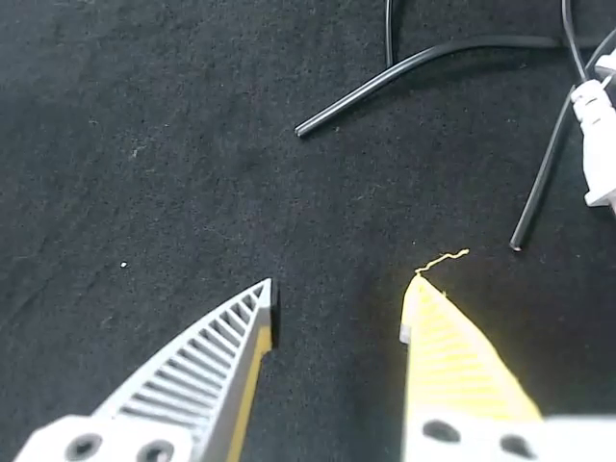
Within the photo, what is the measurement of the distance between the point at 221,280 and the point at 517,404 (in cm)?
11.0

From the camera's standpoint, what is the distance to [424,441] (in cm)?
7.3

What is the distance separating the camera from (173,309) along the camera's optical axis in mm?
167

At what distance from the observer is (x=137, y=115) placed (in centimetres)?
19.5

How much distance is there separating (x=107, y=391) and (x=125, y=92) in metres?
0.128

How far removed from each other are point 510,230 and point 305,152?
0.078m

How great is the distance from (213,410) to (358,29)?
0.157 meters

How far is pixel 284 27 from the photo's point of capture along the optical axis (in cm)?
19.0

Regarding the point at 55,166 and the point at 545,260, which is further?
the point at 55,166

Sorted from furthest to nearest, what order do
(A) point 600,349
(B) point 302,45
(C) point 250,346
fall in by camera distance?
(B) point 302,45 → (A) point 600,349 → (C) point 250,346

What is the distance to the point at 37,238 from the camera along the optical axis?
0.190 m

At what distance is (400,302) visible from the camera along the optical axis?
0.487 ft

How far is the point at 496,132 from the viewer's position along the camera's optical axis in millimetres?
157

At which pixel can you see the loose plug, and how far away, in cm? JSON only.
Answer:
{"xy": [596, 158], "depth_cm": 13.7}

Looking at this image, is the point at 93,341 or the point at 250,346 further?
the point at 93,341

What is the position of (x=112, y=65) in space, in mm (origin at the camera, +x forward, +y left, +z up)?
(207, 87, 75)

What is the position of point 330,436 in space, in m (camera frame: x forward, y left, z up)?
(0.143, -0.011, -0.068)

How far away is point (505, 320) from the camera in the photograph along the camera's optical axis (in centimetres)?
14.0
